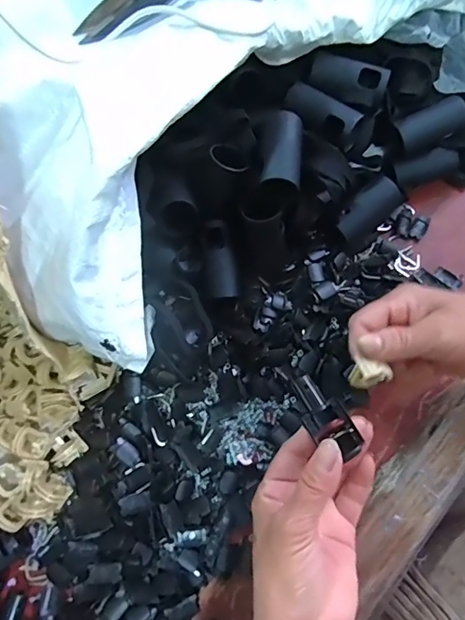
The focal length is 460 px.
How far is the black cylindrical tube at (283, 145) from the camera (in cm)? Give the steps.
Edge pixels: (282, 109), (278, 182)
Physical size: about 5.2 cm
Apparent size = sqrt((282 - 278)^2 + (182 - 109)^2) = 73 px
Distance = focal length * physical size / apparent size = 460 * 5.2 / 73 = 32.8 cm
